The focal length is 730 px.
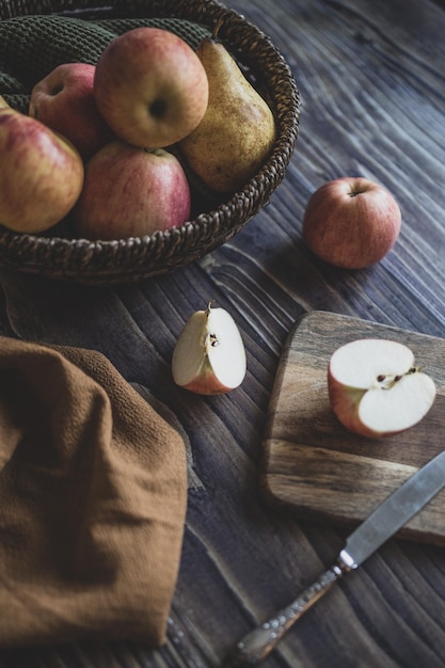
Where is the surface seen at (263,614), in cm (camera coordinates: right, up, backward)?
(3, -22, -56)

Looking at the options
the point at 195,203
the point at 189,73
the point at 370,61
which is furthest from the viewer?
the point at 370,61

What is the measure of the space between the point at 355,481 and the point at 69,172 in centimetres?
37

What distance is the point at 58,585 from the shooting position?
55cm

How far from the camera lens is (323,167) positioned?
0.92 metres

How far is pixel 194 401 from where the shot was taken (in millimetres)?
685

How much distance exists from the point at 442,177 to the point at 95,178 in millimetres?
473

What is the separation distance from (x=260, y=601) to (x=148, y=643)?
9cm

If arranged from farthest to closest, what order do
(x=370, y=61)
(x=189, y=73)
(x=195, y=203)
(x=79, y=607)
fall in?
(x=370, y=61), (x=195, y=203), (x=189, y=73), (x=79, y=607)

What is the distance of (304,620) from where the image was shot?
56 centimetres

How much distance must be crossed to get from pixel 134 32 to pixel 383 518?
47 centimetres

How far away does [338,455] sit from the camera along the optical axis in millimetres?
650

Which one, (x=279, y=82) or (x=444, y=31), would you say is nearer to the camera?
(x=279, y=82)

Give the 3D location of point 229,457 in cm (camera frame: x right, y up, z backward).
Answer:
(1, -11, -65)

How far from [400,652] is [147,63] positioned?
52 centimetres

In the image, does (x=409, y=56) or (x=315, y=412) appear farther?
(x=409, y=56)

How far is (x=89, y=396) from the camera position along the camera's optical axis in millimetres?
629

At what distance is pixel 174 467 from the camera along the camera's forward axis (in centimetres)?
62

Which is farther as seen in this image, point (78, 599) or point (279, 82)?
point (279, 82)

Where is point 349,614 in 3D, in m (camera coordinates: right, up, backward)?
(0.10, -0.22, -0.57)

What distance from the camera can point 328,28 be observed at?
1.09 metres

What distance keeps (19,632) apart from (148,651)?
10 centimetres

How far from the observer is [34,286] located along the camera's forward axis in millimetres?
750
